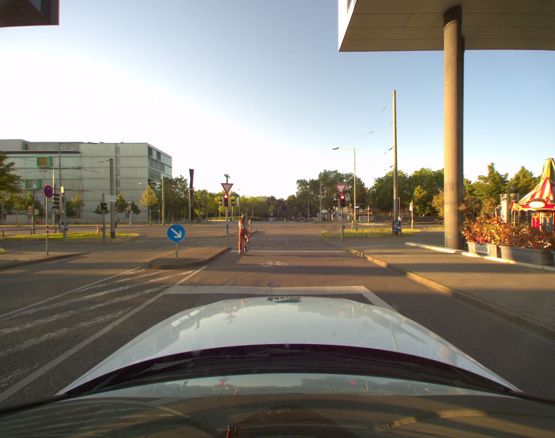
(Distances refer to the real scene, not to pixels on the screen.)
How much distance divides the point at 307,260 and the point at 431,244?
7851mm

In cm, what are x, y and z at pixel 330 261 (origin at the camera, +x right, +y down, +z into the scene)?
(176, 155, 739)

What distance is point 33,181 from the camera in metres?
67.9

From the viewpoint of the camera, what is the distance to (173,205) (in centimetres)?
6119

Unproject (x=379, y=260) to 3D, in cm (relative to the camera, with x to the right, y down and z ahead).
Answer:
(340, 146, 723)

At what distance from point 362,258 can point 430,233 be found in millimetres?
14334

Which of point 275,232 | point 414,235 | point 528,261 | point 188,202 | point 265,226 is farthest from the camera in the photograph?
point 188,202

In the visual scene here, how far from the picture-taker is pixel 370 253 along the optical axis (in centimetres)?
857

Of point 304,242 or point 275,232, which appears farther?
point 275,232

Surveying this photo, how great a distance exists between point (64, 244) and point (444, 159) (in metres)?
23.0

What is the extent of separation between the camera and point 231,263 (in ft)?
24.0

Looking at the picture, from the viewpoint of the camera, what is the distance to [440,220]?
34.3 feet

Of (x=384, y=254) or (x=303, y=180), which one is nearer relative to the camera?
(x=384, y=254)

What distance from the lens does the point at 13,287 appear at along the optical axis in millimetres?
5111

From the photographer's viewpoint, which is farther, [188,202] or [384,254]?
[188,202]

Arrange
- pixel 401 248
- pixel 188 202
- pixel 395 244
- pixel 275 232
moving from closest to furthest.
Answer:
pixel 401 248 → pixel 395 244 → pixel 275 232 → pixel 188 202

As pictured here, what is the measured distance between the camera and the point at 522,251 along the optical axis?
591 cm

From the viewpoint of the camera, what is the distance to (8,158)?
23.0 meters

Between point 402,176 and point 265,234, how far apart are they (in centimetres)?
6484

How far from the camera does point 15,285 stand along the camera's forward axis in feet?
17.5

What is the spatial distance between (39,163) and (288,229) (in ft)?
301

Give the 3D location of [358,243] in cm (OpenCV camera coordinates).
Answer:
(469, 155, 1258)

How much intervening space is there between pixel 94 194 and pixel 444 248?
9161 centimetres
